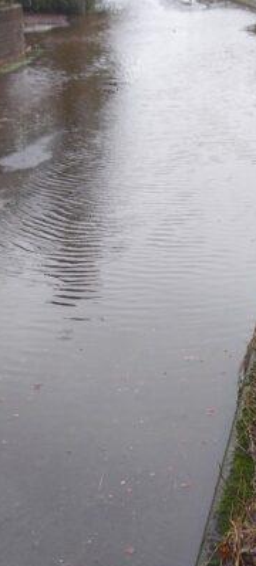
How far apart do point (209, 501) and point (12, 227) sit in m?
4.66

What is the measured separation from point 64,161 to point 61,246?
3.26m

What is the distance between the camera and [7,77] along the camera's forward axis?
17.4 metres

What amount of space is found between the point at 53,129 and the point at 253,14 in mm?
23538

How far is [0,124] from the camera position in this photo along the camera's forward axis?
12735mm

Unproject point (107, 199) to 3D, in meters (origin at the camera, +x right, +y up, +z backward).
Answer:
(-0.21, 0.85, -8.69)

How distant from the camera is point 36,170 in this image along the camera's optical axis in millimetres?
9866

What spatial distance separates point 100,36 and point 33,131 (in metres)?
13.4

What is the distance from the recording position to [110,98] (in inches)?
569

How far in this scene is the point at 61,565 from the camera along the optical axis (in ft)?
10.7

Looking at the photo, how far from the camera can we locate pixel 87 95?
48.7 feet

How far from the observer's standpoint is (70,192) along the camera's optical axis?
29.6ft

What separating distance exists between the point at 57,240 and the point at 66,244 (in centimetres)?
15

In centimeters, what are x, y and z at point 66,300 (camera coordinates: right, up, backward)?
(-45, -13, -608)

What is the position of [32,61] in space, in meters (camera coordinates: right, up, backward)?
(-2.18, 5.00, -19.70)

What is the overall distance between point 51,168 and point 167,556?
722 centimetres

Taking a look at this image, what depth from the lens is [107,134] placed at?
463 inches

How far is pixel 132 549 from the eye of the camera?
333cm
